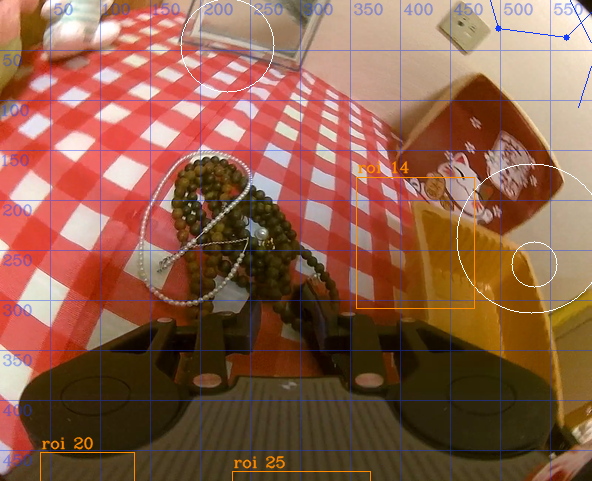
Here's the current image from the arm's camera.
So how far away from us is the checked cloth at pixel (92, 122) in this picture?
The checked cloth at pixel (92, 122) is at a depth of 0.178 m.
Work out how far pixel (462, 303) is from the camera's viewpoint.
The camera depth at pixel (462, 303) is 0.266 m.
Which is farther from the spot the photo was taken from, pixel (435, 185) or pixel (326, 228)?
Of pixel (435, 185) and pixel (326, 228), the more distant from the viewpoint is pixel (435, 185).
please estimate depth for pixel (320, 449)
The camera is separated from pixel (320, 449) by 0.039 m.
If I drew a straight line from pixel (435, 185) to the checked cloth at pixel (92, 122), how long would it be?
The distance from pixel (435, 185) to the checked cloth at pixel (92, 122) is 0.450 m.
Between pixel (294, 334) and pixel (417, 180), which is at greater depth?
From the camera's viewpoint, the farther of pixel (294, 334) and pixel (417, 180) is pixel (417, 180).
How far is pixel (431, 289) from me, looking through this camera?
Pixel (431, 289) sits 0.185 m from the camera.
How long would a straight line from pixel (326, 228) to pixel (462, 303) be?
As the crow flies, pixel (326, 228) to pixel (462, 303) is 0.188 m.
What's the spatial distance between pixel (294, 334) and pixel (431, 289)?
Measured in 3D, the distance from pixel (294, 334) to pixel (431, 289) is 0.107 m.
